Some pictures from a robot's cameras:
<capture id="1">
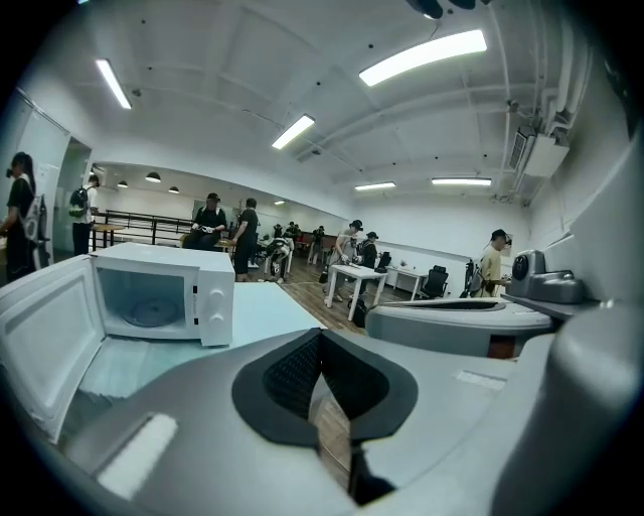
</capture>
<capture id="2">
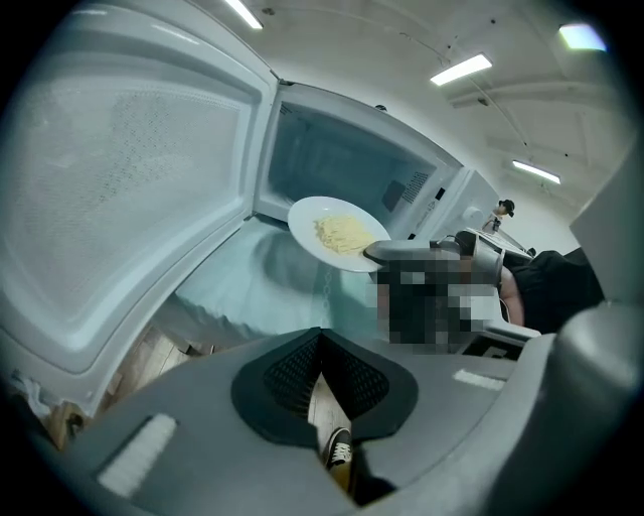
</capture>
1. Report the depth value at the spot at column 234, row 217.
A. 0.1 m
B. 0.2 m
B.
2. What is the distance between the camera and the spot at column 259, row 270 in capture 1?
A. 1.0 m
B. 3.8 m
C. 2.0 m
B.
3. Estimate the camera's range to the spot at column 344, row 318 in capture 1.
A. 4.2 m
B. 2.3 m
B.
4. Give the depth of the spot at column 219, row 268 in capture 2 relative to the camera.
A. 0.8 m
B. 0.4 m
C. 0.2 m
C.
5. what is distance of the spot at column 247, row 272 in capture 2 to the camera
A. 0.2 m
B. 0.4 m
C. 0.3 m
A.
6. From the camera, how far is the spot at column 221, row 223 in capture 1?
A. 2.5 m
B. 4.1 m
A.
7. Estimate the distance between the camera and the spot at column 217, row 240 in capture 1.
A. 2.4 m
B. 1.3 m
A.
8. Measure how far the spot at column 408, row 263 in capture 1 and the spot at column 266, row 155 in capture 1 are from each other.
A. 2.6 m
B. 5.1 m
B.
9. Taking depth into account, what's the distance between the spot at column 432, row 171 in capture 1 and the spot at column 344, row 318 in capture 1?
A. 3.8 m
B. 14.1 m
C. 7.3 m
A.
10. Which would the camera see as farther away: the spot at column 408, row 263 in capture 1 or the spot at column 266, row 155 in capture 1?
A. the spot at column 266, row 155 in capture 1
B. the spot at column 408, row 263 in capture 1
B.
